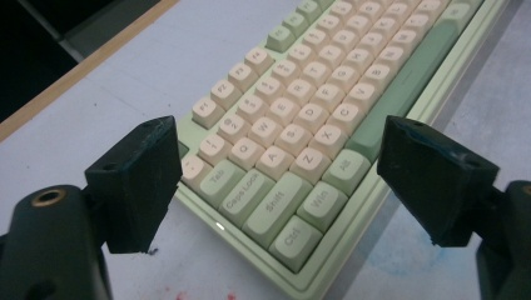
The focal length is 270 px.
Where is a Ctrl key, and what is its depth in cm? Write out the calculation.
Location: (299, 236)
Edge pixels: (282, 262), (308, 224)
Size in pixels = sqrt((308 - 282)^2 + (262 - 224)^2) = 46 px
Physical size: about 2.2 cm
Distance from the camera = focal length * physical size / size in pixels = 270 * 2.2 / 46 = 12.9 cm
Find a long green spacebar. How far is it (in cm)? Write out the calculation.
Location: (398, 96)
Edge pixels: (394, 81), (416, 97)
Size in pixels = sqrt((416 - 394)^2 + (97 - 81)^2) = 27 px
Physical size: about 1.6 cm
Distance from the camera = focal length * physical size / size in pixels = 270 * 1.6 / 27 = 16.0 cm
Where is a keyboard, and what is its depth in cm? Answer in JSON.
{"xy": [360, 60], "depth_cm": 18.2}
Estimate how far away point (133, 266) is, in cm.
17.6
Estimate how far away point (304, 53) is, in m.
0.197
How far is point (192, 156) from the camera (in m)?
0.169
